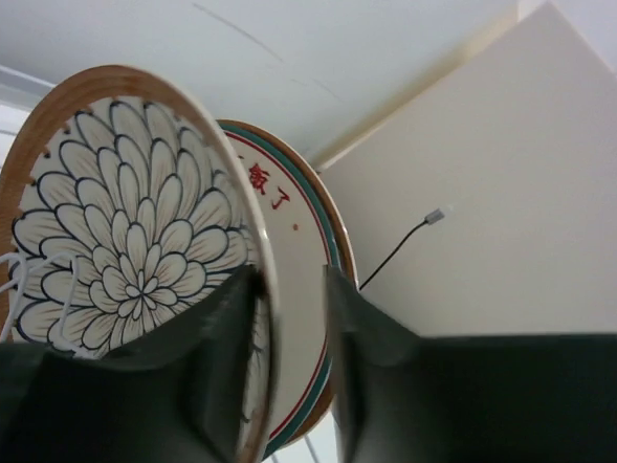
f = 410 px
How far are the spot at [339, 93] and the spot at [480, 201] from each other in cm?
34.1 cm
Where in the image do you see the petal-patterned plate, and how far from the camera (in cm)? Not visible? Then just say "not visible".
[125, 216], 18.6 cm
